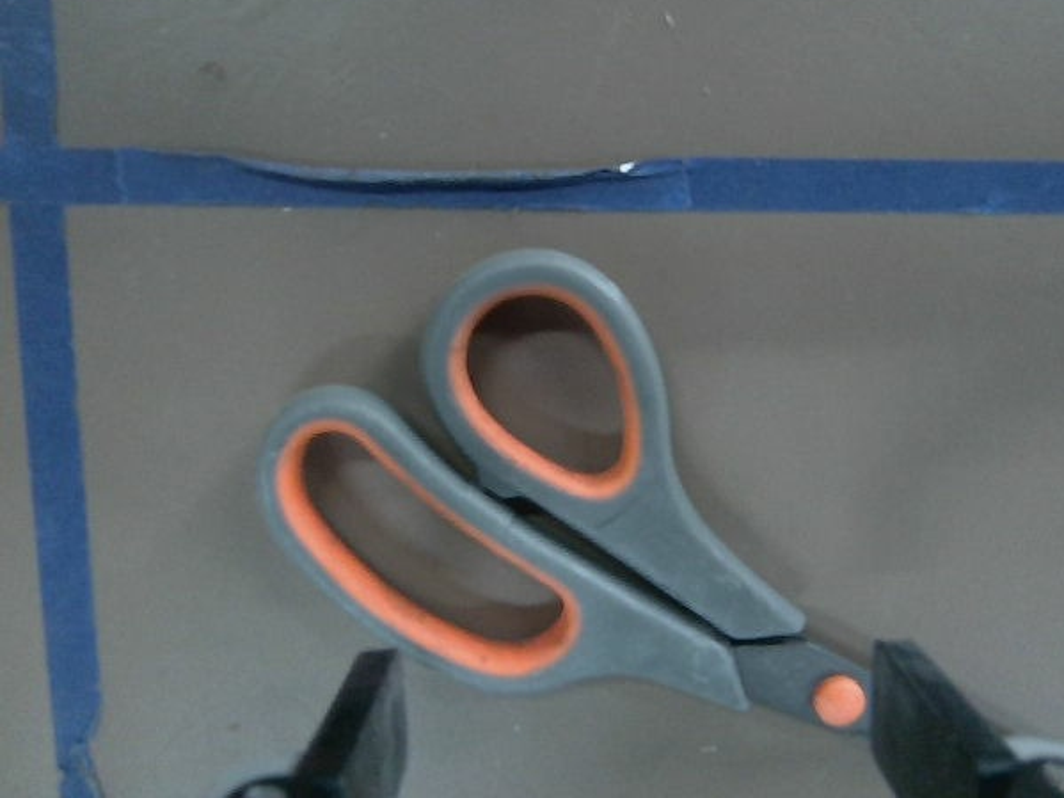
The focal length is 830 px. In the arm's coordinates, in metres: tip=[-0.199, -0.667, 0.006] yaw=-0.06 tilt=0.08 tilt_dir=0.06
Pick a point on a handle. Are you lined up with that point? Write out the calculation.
Handle: at (610, 630)
Spot straight below the gripper: (633, 670)
Error right in the image ~ -0.005 m
Error up in the image ~ 0.010 m
Image right, in the arm's axes = (cos(yaw), sin(yaw)) = (cos(-0.06), sin(-0.06)) = (0.998, -0.060)
Image up, in the arm's axes = (-sin(yaw), cos(yaw)) = (0.060, 0.998)
Move = error right * image right + error up * image up = -0.005 * (0.998, -0.060) + 0.010 * (0.060, 0.998) = (-0.004, 0.010) m
Target = tip + move = (-0.199, -0.667) + (-0.004, 0.010) = (-0.203, -0.657) m
Distance to move = sqrt((-0.004)**2 + 0.010**2) = 0.011 m
Lined up (within 0.02 m)? 0.011 < 0.02, so yes
